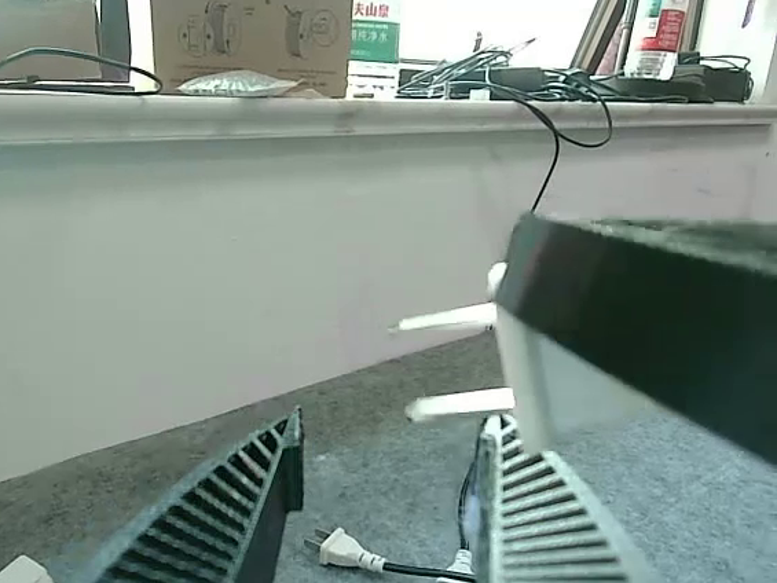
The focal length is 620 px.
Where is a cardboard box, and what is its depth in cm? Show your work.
Position in the image: (252, 41)
Edge pixels: (154, 48), (348, 48)
Apparent size = 348 - 154 = 194 px
True size ≈ 16.1 cm
Depth = focal length * true size / apparent size = 620 * 16.1 / 194 = 51.5 cm
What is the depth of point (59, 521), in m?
0.477
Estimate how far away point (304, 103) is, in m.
0.507
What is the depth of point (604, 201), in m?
0.787
